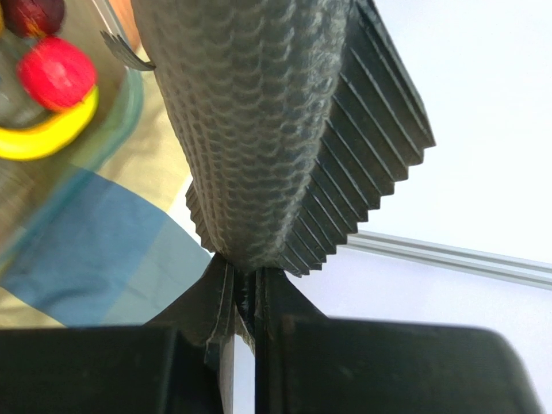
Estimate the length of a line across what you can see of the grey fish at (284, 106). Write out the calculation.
Real span ≈ 5.6 cm
Edge pixels: (185, 153), (398, 54)
Span in pixels = √((398 - 185)² + (153 - 54)²) = 235 px
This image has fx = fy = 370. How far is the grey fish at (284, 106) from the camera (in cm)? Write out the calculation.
Depth = focal length × real span / span in pixels = 370 × 5.6 / 235 = 8.8 cm
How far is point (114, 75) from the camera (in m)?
0.486
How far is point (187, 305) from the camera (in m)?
0.083
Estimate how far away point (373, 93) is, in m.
0.085
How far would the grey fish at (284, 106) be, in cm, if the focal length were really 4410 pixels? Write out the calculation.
Depth = focal length × real span / span in pixels = 4410 × 5.6 / 235 = 105.1 cm
